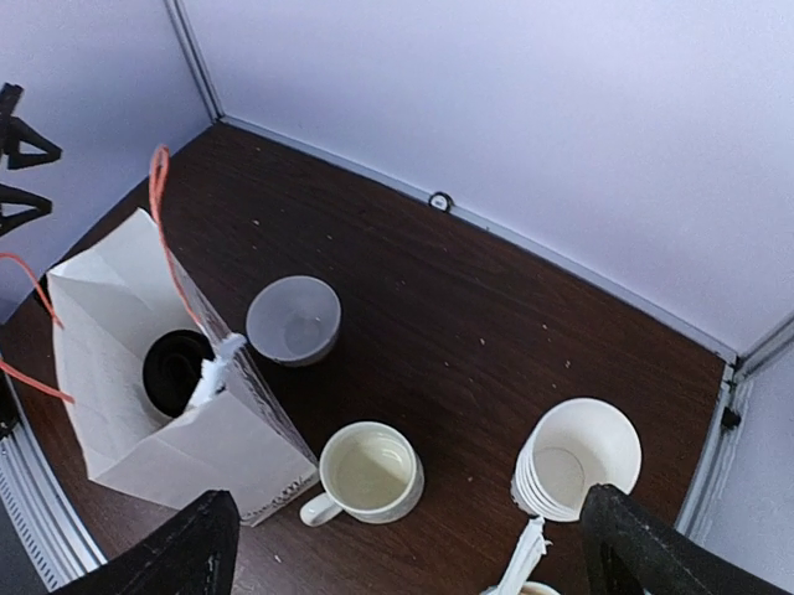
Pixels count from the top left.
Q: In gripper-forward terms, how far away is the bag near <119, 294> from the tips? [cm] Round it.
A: 24 centimetres or so.
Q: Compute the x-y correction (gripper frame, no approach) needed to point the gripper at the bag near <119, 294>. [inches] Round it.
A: You'd move 11 inches left and 2 inches down.
